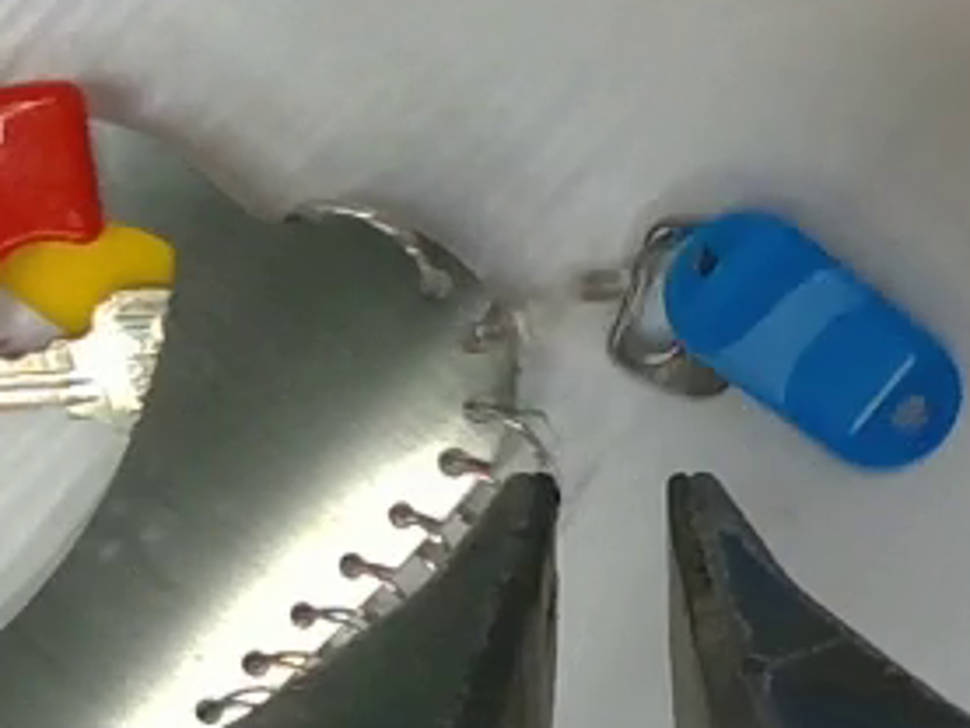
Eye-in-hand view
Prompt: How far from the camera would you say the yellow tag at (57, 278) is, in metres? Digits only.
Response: 0.175

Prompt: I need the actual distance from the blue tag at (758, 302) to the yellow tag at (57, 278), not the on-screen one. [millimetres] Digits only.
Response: 91

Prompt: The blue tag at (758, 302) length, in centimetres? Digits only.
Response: 4.7

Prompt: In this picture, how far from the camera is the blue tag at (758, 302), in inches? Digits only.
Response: 7.2

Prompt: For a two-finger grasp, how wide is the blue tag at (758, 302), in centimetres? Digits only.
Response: 2.1

